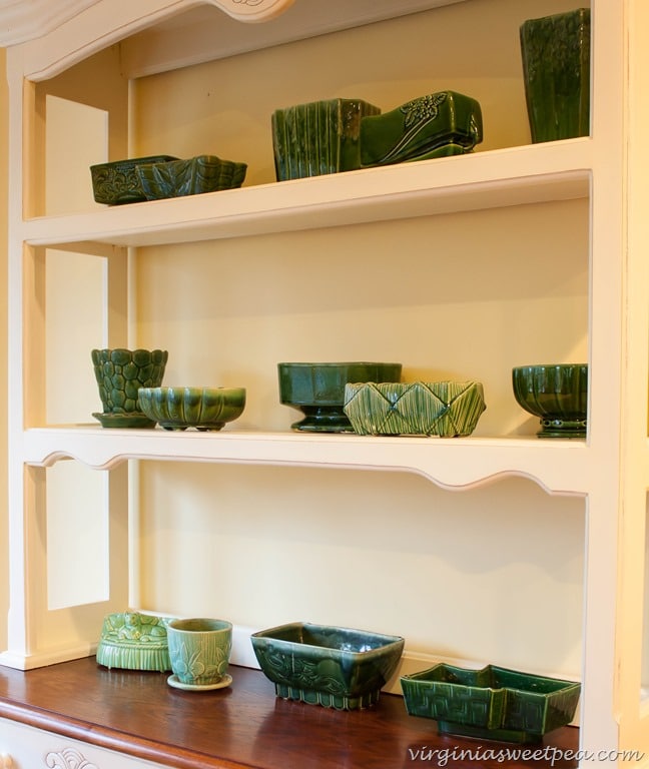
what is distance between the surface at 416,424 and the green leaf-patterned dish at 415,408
0.02 meters
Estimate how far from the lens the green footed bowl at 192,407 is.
2.34 meters
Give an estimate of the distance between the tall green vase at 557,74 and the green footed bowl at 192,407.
0.77 meters
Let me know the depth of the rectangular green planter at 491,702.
2.08 meters
